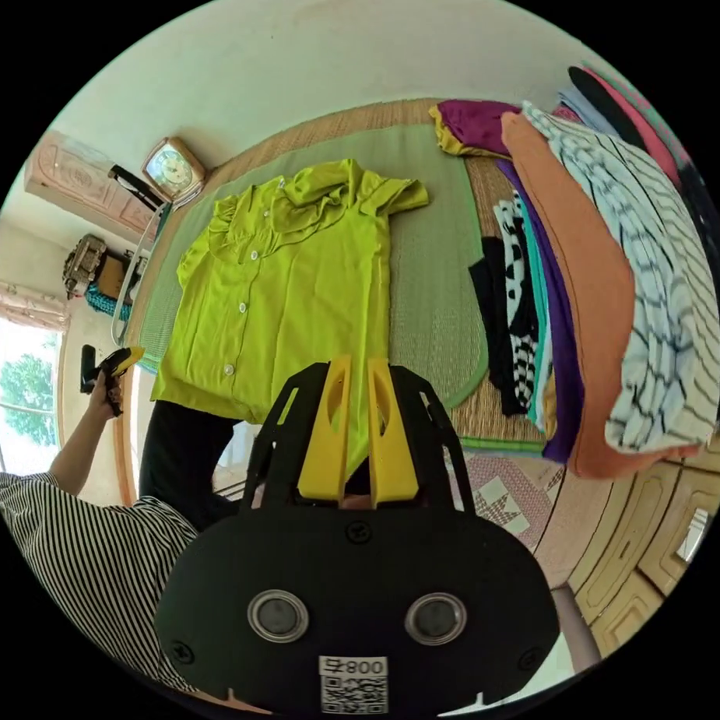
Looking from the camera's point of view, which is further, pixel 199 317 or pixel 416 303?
pixel 199 317

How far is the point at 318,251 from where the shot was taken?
331 mm

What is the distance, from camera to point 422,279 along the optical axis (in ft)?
0.883

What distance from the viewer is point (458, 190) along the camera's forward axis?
27.2 centimetres

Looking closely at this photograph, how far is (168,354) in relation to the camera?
42.7 centimetres

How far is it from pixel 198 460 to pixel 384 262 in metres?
0.538

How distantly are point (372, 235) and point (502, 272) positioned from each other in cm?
18.5

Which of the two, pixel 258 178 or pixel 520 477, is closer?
pixel 258 178

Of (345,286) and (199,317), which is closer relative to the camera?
(345,286)

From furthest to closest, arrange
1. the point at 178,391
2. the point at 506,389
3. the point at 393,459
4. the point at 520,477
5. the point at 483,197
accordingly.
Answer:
the point at 520,477 > the point at 178,391 > the point at 483,197 > the point at 506,389 > the point at 393,459

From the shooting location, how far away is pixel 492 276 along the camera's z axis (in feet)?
0.755

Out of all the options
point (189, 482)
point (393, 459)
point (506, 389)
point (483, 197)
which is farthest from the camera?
point (189, 482)

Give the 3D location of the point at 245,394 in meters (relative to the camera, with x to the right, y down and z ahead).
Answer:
(-0.187, 0.055, 0.324)

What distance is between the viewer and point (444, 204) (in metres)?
0.276

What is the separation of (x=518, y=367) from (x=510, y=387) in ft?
0.077

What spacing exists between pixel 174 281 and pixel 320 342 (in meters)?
0.608

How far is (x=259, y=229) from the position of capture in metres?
0.397

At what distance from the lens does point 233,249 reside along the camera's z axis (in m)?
0.416

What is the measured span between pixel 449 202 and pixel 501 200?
0.090 meters

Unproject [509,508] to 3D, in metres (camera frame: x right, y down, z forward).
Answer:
(0.523, 0.515, 0.545)

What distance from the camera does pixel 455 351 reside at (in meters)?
0.240

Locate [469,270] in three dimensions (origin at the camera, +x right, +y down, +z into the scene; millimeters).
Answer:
(141, -115, 246)

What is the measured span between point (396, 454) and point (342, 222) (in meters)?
0.369
